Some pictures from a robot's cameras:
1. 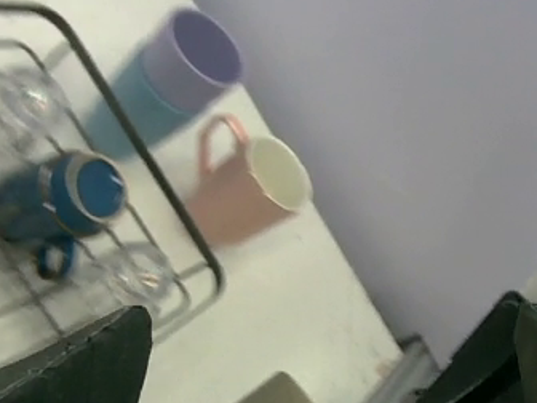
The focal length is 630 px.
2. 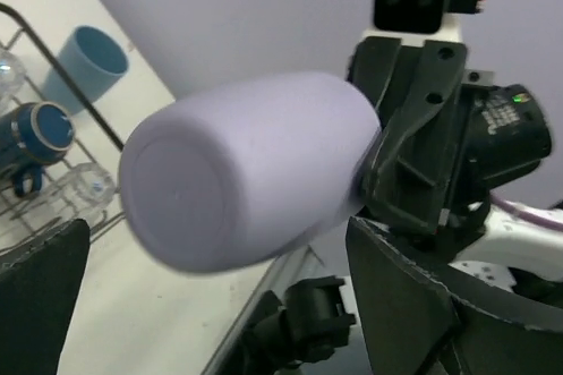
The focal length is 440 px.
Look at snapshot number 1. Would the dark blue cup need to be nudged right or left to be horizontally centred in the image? right
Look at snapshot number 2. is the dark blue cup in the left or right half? left
